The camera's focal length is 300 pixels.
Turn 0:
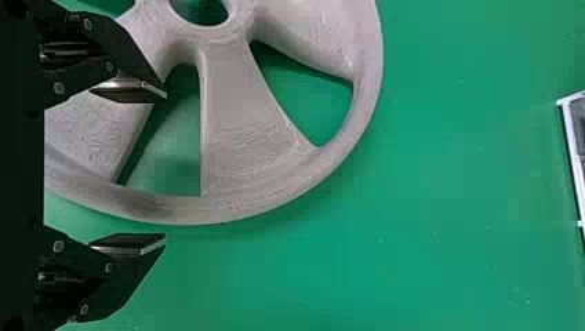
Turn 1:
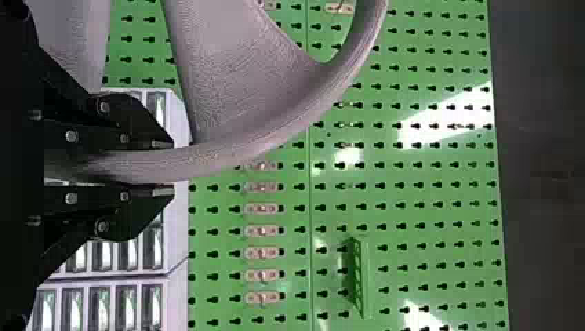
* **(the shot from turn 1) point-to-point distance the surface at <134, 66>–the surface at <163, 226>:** 40 centimetres.
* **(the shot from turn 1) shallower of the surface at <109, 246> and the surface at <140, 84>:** The surface at <109, 246>.
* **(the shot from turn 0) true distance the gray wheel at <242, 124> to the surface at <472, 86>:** 28 centimetres.
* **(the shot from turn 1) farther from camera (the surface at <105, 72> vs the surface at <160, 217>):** The surface at <105, 72>.
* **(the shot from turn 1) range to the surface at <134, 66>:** 68 centimetres.
